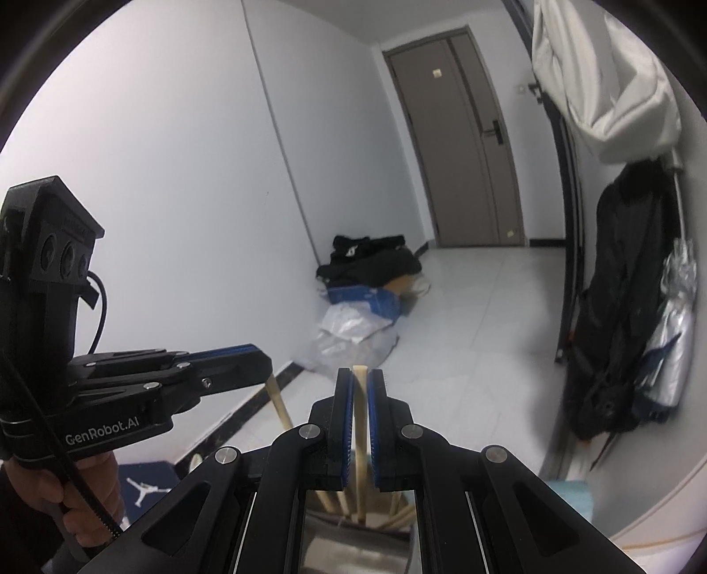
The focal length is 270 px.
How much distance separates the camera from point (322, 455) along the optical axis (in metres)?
0.072

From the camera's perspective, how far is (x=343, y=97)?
1454mm

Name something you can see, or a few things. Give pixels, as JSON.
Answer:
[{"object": "cup", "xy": [353, 548]}]

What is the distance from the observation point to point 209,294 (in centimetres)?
93.3

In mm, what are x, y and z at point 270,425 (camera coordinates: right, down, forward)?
(-380, 495, 1012)

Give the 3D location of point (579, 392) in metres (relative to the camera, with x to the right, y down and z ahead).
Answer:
(0.350, 0.138, 0.317)

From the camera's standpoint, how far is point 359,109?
1.594 metres

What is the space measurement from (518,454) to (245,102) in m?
1.735

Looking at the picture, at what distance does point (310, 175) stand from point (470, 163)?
141.9 cm

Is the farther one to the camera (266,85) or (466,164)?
(466,164)

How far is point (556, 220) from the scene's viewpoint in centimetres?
172.7

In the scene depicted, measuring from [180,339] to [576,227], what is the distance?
1.425m

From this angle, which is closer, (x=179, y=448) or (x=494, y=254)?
(x=179, y=448)

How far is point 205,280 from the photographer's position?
916 millimetres

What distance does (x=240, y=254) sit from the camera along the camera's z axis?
1.029 m

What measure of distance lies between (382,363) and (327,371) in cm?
24.9

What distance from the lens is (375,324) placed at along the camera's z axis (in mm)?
1268

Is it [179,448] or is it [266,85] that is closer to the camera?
[179,448]
